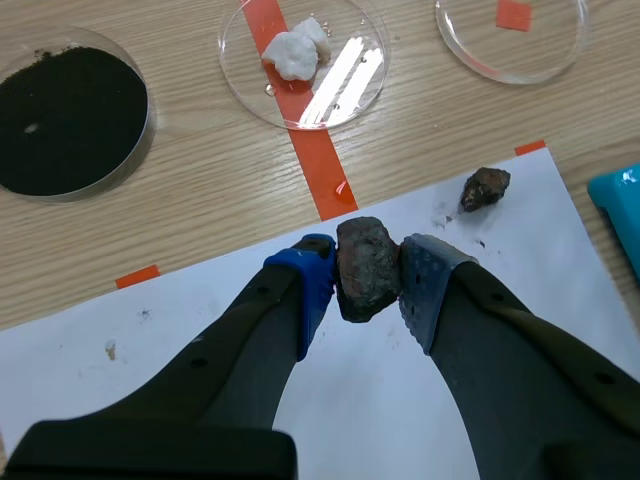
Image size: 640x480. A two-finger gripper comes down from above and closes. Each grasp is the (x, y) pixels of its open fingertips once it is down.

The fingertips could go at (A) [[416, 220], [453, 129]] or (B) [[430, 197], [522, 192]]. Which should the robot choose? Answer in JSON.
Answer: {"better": "B", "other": "misses"}

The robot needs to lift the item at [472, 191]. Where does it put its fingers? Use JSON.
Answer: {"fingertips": [[453, 160], [501, 224]]}

